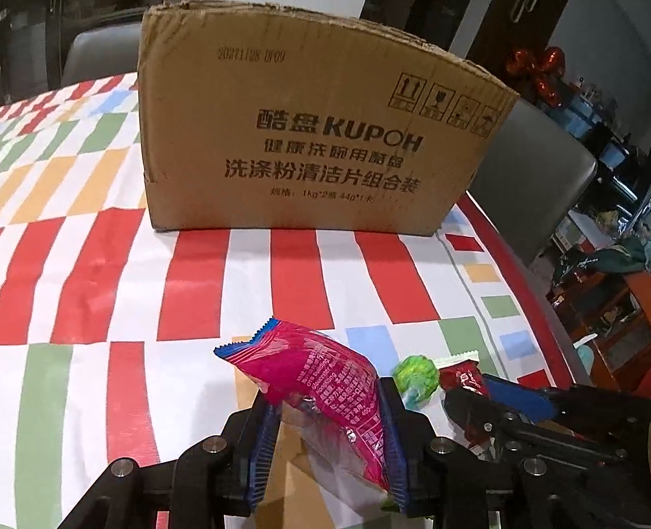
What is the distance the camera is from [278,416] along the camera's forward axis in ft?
0.328

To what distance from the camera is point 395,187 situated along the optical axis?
0.219 meters

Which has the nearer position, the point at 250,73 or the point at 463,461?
the point at 463,461

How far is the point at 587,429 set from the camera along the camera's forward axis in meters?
0.116

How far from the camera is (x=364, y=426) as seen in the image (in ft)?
0.301

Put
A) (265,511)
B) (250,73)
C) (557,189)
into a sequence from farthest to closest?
1. (557,189)
2. (250,73)
3. (265,511)

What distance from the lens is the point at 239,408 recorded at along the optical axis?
5.58 inches

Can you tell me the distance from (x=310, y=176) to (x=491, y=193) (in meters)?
0.602

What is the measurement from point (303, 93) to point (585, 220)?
7.243 ft

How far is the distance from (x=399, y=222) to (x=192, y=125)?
16.8 centimetres

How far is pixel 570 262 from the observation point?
0.481 meters

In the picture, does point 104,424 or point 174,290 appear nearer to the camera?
point 104,424

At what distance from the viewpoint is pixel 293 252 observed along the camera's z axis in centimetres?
22.0

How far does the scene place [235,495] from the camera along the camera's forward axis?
0.184 feet

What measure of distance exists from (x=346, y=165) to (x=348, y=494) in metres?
0.187

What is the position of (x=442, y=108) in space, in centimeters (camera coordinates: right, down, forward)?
(7.0, -9.8, 17.0)

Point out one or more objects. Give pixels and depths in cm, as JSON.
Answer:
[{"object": "magenta snack packet", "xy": [319, 394], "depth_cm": 9.3}, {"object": "cardboard box", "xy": [311, 134], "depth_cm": 17.3}, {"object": "striped counter", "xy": [73, 290], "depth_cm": 15.7}]

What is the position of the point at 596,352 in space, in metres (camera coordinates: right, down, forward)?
(0.480, 0.135, 0.394)
